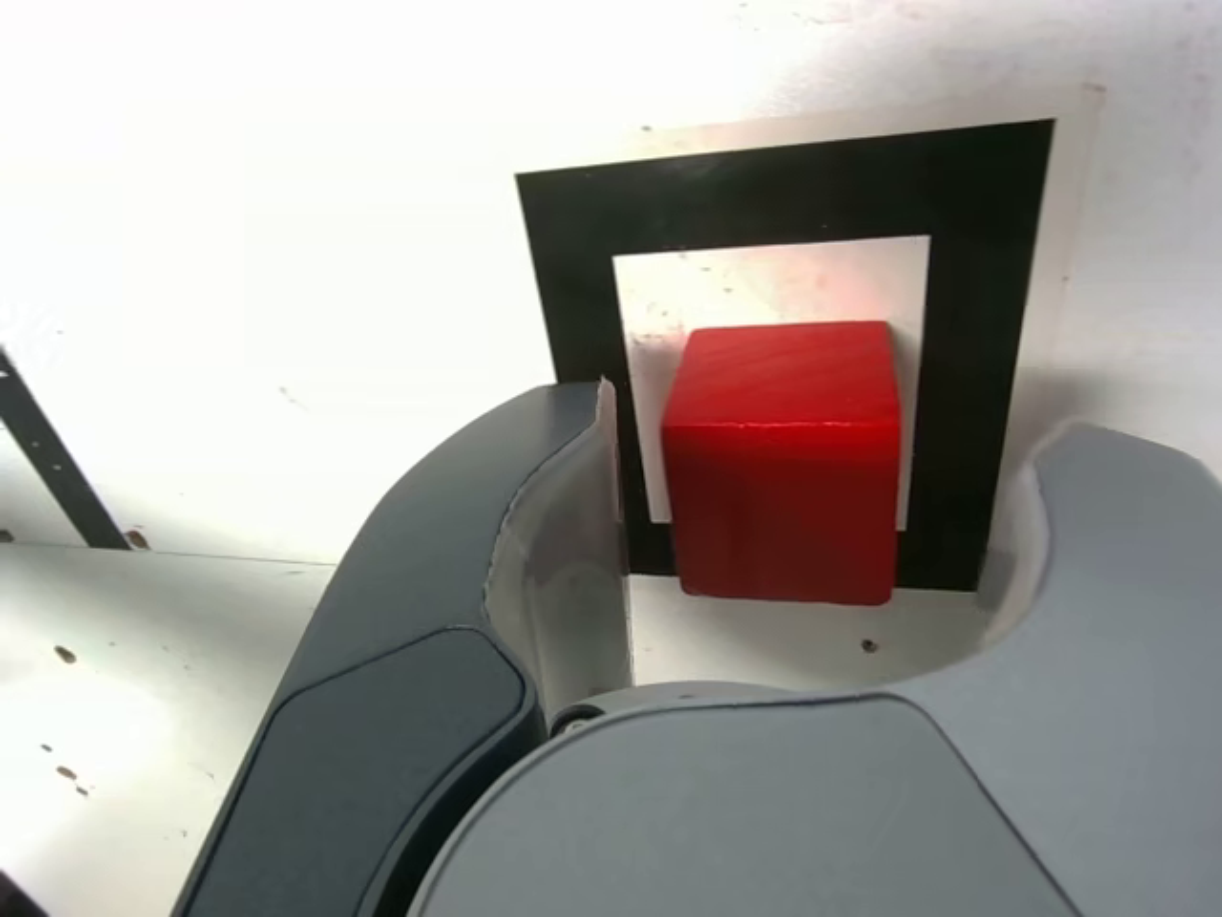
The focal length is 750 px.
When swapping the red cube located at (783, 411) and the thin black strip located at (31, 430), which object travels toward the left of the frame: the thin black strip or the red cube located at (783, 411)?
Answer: The red cube
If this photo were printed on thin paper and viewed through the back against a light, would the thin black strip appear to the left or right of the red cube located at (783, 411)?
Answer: Right
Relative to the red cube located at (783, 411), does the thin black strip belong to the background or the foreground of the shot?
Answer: The background
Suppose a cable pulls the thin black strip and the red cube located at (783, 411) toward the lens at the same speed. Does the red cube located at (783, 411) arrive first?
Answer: Yes
